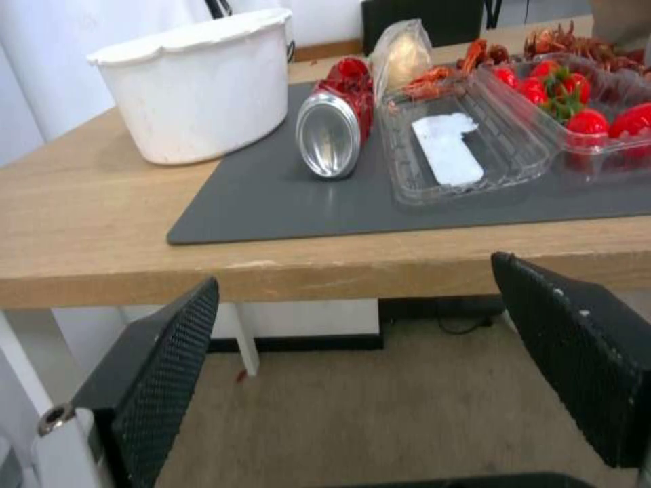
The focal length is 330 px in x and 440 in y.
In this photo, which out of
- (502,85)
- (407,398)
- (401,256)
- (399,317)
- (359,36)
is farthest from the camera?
(399,317)

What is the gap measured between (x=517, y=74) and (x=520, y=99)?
0.412 ft

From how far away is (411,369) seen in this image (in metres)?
1.058

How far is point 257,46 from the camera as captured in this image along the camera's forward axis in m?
0.340

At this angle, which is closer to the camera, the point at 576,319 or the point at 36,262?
the point at 576,319

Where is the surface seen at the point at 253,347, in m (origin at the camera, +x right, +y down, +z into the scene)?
(-0.246, 0.252, 1.141)

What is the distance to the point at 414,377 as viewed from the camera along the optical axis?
1.040 m

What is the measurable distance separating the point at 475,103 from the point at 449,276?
0.197 m

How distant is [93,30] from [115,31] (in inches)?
2.44

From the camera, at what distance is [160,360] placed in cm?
8.3

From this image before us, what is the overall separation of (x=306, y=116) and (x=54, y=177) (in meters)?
0.353

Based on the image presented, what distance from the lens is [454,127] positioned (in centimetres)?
32.0

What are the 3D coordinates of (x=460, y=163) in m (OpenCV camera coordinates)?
(0.111, -0.053, 0.272)

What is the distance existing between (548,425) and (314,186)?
37.31 inches

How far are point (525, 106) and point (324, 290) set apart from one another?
201 millimetres

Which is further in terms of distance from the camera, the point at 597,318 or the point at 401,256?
the point at 401,256

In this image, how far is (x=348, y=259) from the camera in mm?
212

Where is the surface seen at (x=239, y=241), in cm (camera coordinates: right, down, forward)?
(-6.3, -0.4, 24.5)

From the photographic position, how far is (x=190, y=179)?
0.344 metres

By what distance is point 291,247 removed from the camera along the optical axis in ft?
0.758

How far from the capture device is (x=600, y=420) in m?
0.075

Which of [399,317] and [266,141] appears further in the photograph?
[399,317]

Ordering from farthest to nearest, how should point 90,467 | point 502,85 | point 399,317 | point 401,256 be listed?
point 399,317
point 502,85
point 401,256
point 90,467
